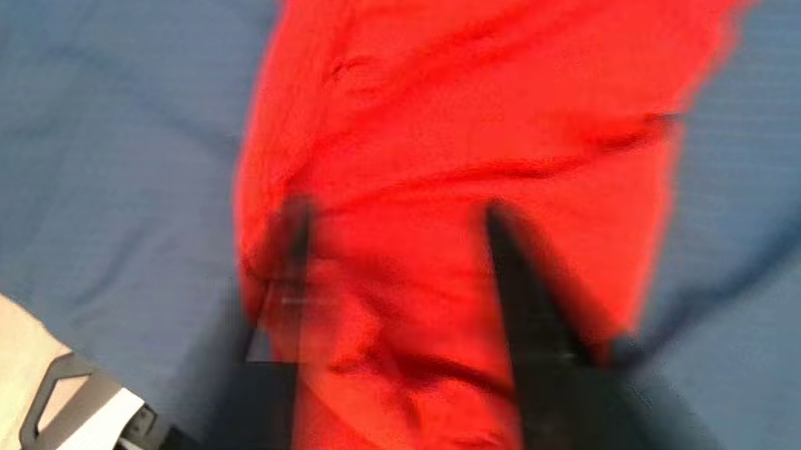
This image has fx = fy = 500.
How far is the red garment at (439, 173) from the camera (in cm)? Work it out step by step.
True size: about 15.6 cm
Opposite edges: (247, 138), (665, 216)
Apparent size = sqrt((665 - 247)^2 + (216 - 138)^2) = 425 px
Distance = focal length * true size / apparent size = 500 * 15.6 / 425 = 18.4 cm
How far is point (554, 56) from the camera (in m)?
0.172
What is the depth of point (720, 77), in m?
0.215
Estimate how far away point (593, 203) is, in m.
0.178
